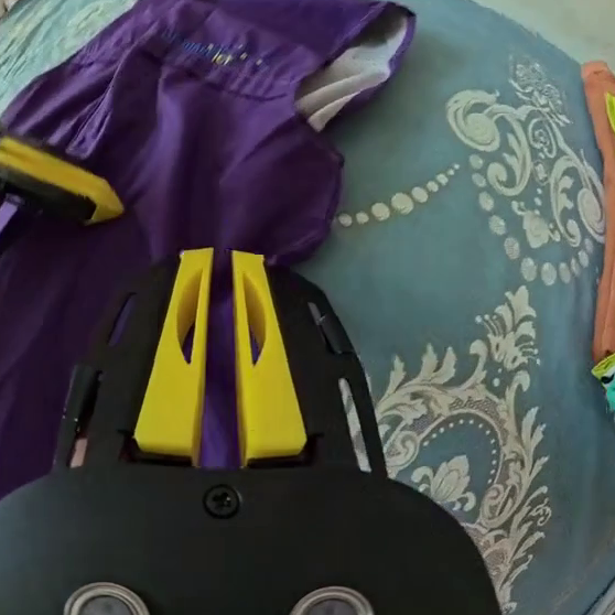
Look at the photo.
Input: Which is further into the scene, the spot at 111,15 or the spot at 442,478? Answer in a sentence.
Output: I think the spot at 111,15.
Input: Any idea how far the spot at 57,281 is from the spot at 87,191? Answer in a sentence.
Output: It comes to 8.0 centimetres.
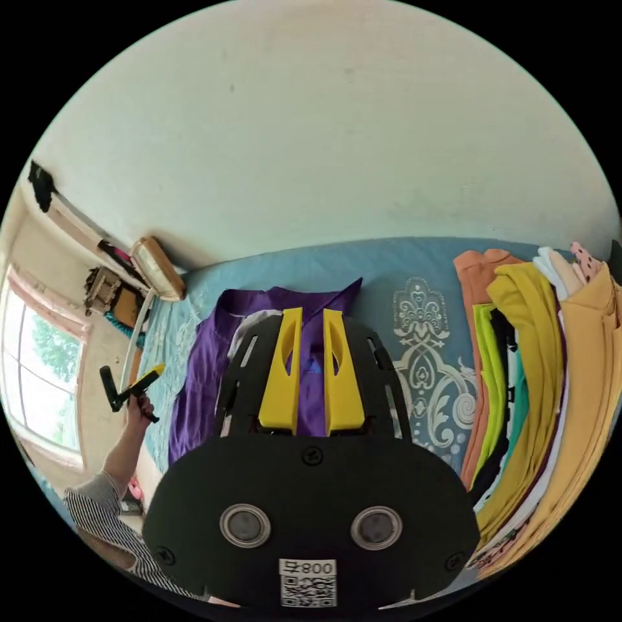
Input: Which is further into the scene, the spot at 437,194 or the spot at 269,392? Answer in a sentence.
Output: I think the spot at 437,194.
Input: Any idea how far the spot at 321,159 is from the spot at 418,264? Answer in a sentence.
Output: It comes to 25.6 centimetres.
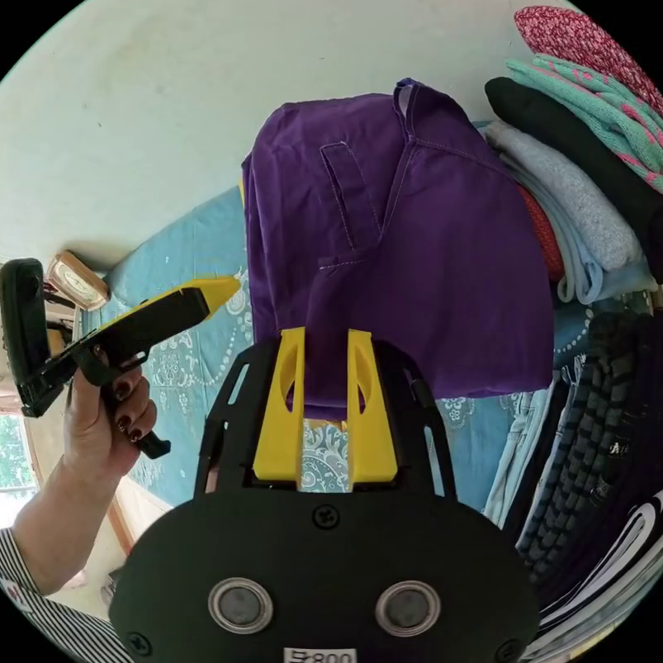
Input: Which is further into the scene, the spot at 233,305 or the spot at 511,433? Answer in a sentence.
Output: I think the spot at 233,305.
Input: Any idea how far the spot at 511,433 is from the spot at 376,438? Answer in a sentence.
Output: It comes to 32.4 centimetres.
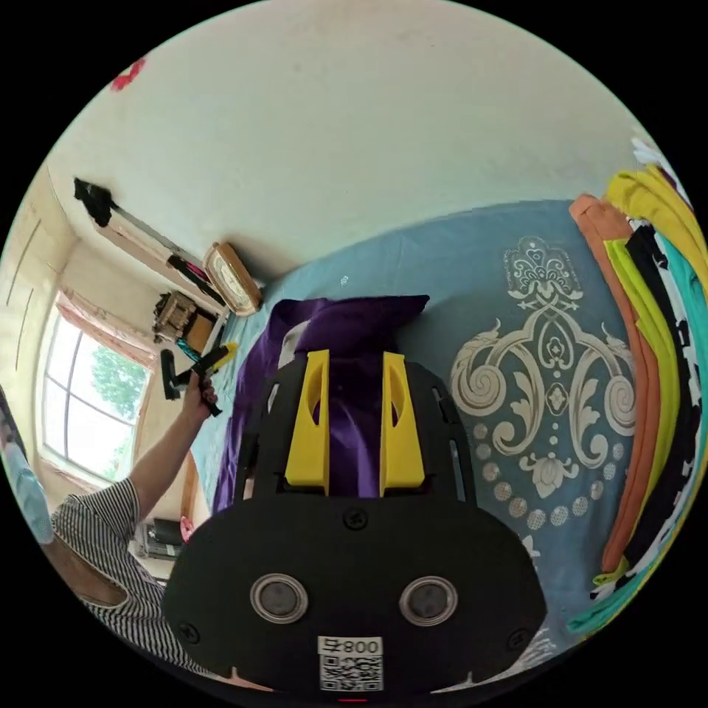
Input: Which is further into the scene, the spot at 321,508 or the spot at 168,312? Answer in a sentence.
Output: I think the spot at 168,312.
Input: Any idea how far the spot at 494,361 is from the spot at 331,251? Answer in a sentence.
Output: It comes to 51.7 centimetres.
